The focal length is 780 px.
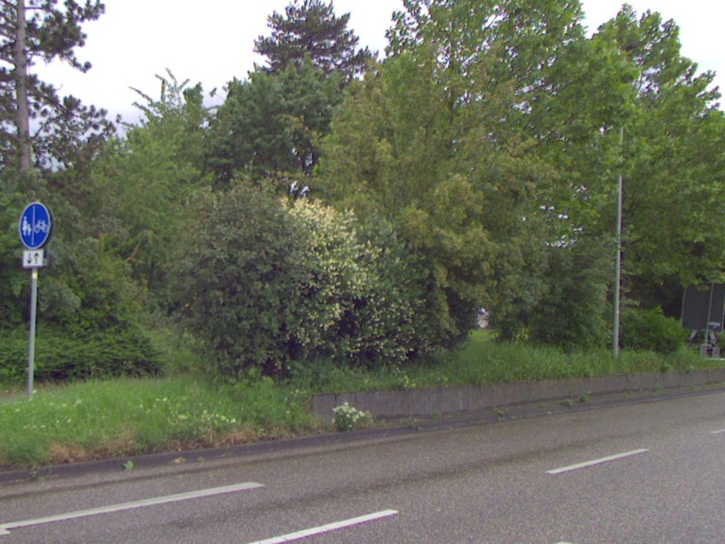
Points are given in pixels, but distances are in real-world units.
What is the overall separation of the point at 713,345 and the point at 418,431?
19.6 m

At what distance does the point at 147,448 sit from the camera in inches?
357

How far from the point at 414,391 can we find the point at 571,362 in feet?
21.0

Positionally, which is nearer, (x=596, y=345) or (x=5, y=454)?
(x=5, y=454)

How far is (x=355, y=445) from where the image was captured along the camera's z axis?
11.4 m

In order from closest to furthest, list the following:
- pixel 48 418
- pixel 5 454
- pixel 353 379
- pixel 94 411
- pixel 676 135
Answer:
1. pixel 5 454
2. pixel 48 418
3. pixel 94 411
4. pixel 353 379
5. pixel 676 135

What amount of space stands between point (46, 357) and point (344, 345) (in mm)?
8004

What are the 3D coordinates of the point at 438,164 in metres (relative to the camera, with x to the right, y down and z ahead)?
(1.63, -2.30, 18.41)

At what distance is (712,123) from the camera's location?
83.1ft

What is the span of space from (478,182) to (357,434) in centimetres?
597

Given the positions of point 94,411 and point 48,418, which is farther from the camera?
point 94,411

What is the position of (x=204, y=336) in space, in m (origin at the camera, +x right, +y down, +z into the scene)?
(-2.49, 0.98, 12.10)

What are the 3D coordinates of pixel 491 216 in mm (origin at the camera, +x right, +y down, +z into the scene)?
(2461, -1018, 16223)

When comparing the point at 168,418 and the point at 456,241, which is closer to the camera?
the point at 168,418

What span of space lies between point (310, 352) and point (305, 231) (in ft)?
7.13

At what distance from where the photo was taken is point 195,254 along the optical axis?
12063 millimetres

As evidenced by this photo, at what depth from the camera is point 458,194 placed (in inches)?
613

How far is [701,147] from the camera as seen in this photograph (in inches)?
1088

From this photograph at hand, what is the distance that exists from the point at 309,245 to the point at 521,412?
5.89 metres

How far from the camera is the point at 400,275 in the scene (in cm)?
1445

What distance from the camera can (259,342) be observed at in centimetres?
1226

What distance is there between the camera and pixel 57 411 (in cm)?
878

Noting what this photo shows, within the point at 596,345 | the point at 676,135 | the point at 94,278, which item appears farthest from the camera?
the point at 676,135
